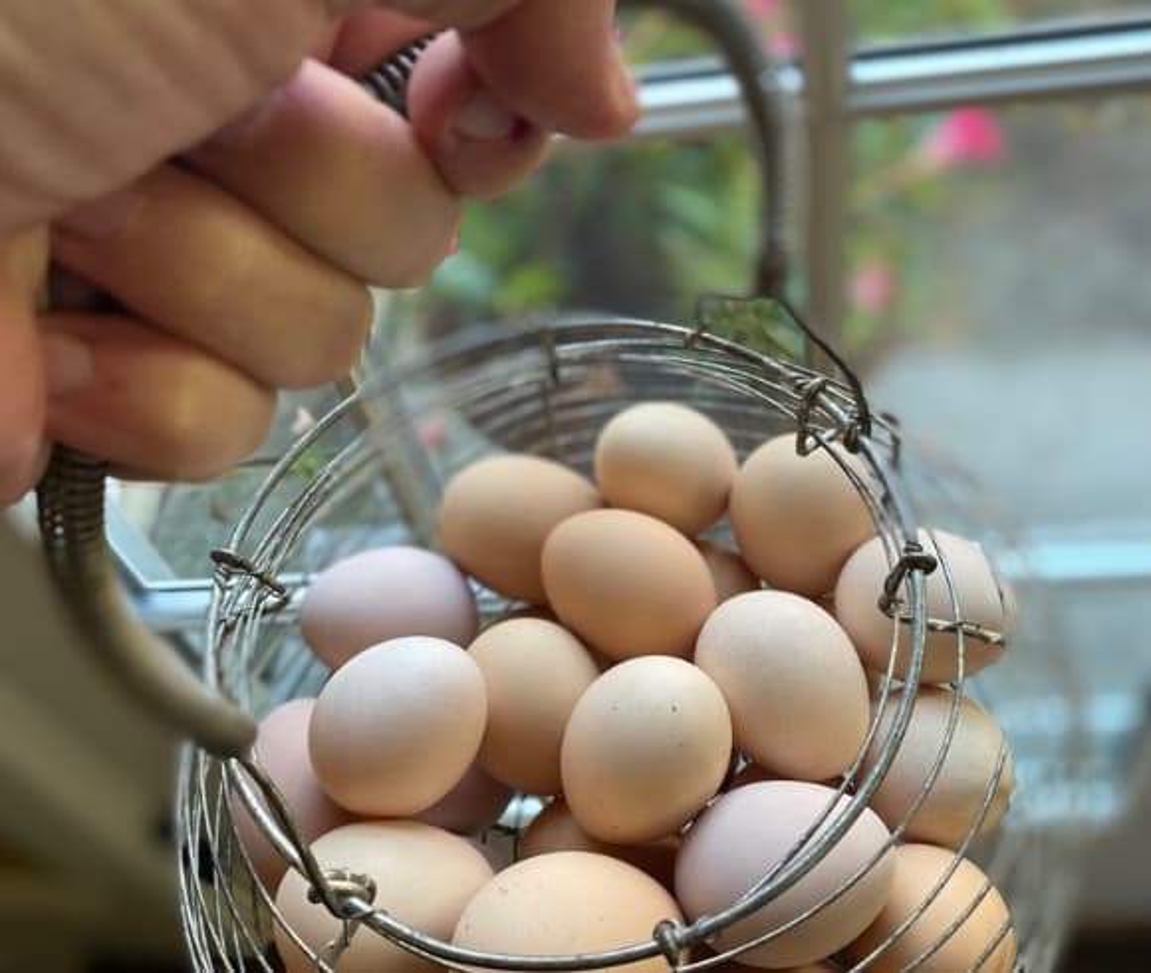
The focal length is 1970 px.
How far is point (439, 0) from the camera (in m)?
0.43
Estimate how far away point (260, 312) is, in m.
0.45
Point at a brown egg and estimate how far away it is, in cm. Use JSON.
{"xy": [290, 785], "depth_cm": 53.3}
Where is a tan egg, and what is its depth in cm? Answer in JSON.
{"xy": [786, 684], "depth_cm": 51.6}
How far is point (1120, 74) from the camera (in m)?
0.74
